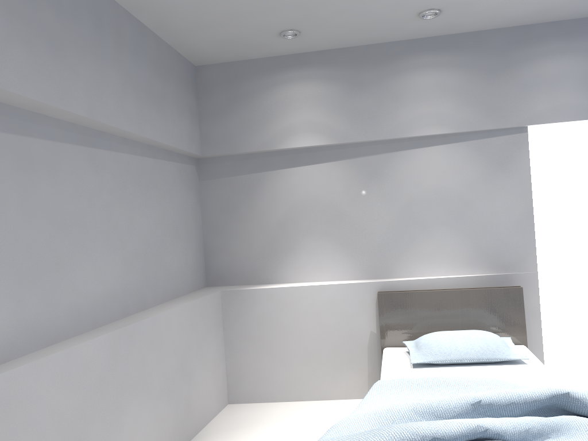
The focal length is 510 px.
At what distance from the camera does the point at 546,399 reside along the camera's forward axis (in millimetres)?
2193

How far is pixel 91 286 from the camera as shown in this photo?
274 cm

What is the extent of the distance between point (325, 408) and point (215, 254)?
153 centimetres

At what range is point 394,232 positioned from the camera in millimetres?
4034

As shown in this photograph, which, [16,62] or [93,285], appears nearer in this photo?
[16,62]

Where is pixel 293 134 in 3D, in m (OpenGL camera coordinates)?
(-0.01, 0.69, -4.09)

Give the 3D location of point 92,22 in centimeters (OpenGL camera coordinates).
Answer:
(-106, 104, -268)

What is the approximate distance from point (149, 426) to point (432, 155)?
2.76 m

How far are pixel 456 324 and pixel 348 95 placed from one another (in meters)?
1.93

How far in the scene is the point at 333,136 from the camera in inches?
159

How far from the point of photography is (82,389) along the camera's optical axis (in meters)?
2.38

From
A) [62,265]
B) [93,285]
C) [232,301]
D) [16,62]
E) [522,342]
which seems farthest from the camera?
[232,301]

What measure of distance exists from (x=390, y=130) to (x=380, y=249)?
3.09 ft

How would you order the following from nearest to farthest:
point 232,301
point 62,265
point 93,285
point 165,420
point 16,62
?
point 16,62 < point 62,265 < point 93,285 < point 165,420 < point 232,301

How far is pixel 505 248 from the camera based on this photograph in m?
3.87

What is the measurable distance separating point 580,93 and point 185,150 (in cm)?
296

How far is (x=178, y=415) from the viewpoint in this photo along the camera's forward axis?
3.24 meters

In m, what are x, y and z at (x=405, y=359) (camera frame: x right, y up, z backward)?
(0.75, -0.94, -3.44)

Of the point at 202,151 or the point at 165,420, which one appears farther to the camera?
the point at 202,151

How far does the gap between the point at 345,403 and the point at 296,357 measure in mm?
510

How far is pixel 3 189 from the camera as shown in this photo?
216 centimetres

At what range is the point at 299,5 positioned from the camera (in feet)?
10.4

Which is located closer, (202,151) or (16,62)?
(16,62)
